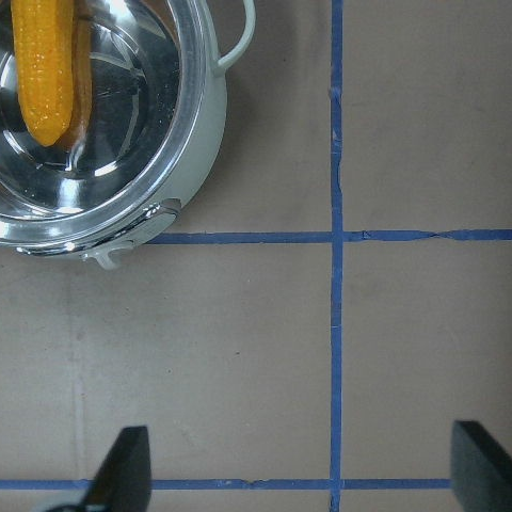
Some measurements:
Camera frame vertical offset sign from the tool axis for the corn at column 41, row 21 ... up
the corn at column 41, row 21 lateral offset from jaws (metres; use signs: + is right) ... -0.173
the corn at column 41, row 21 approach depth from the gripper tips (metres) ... 0.219
